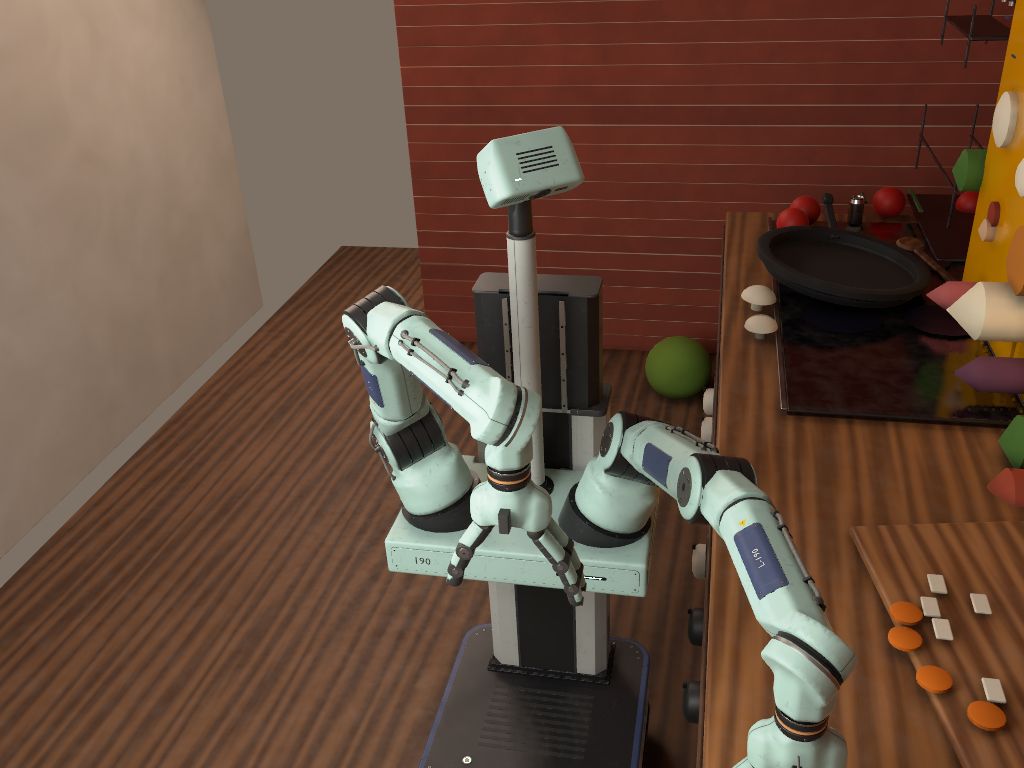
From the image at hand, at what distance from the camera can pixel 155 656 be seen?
2839mm

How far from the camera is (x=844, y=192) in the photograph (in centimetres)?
388.1

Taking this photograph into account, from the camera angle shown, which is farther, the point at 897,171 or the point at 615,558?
the point at 897,171

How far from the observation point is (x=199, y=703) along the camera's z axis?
8.760ft

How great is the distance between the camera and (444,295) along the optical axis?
448.6 centimetres

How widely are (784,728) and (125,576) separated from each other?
263.2 centimetres

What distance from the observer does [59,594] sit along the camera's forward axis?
3107mm

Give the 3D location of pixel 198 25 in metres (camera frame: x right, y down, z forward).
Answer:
(-1.414, -1.617, 4.308)

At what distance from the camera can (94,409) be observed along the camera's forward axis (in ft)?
12.263

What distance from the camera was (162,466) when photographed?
3.752 meters

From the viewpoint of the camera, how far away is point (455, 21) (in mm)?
3870

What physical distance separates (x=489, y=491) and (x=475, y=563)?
578 millimetres

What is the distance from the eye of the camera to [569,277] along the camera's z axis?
192.6 cm

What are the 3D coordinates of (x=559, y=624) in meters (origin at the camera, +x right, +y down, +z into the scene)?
(0.113, 0.570, 2.265)

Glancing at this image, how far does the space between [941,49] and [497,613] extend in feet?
8.984

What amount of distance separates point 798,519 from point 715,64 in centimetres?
246.4

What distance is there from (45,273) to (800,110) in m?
2.909

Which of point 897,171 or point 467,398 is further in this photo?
point 897,171

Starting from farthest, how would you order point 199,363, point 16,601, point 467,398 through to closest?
point 199,363 > point 16,601 > point 467,398

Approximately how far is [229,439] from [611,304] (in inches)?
69.42

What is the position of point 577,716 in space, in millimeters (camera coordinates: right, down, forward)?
(153, 778, 2235)

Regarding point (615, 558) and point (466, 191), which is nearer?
point (615, 558)

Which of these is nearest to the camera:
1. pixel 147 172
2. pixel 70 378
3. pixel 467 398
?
pixel 467 398
